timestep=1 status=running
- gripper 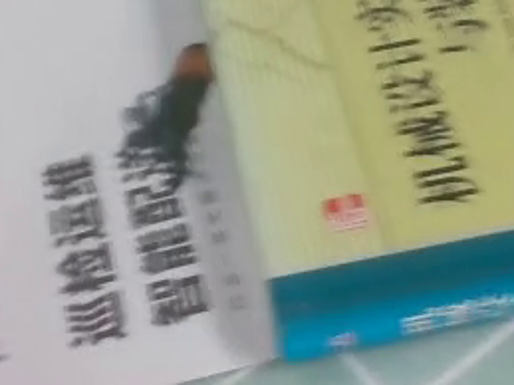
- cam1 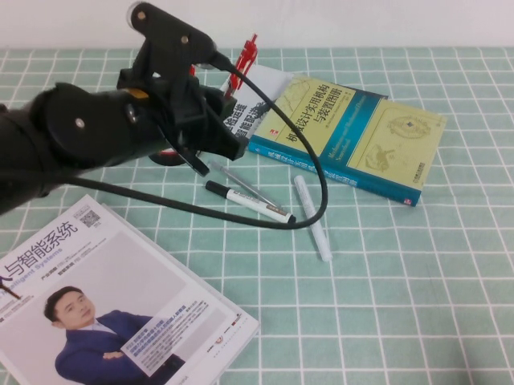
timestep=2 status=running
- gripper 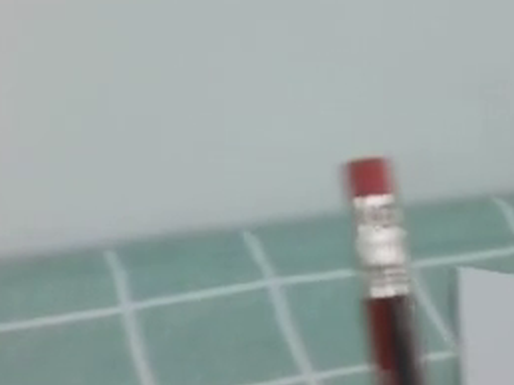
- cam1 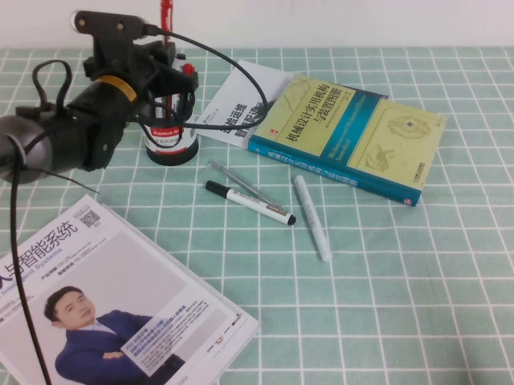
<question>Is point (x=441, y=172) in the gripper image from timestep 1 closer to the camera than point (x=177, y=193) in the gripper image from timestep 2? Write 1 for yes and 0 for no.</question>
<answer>1</answer>
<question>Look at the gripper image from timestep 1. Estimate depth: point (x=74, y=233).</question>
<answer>390 mm</answer>
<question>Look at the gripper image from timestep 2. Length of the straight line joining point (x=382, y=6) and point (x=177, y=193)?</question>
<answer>95 mm</answer>
